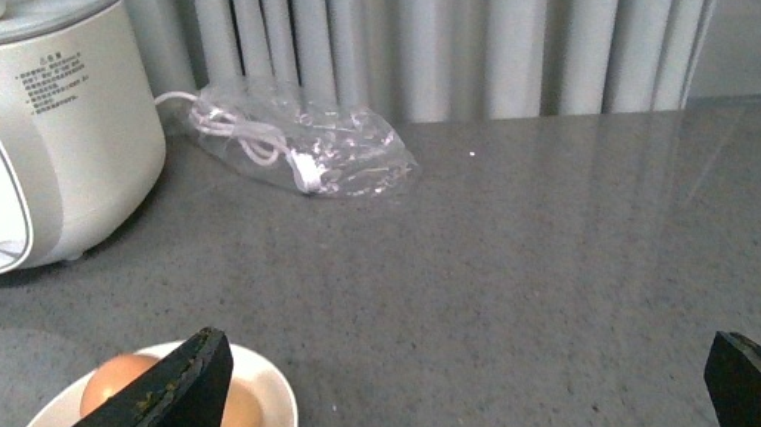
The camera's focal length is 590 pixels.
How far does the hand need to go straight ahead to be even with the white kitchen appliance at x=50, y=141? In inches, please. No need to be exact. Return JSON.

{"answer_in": 11}

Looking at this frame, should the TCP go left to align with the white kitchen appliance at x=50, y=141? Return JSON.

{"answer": true}

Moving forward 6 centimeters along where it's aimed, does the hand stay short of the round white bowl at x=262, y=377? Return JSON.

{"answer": true}

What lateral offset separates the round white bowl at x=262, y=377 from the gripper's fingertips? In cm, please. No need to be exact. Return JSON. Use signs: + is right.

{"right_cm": -8}

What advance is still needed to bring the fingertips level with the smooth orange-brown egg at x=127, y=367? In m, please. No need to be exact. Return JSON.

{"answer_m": 0.09}

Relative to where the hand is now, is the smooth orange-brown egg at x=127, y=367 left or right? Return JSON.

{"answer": "left"}

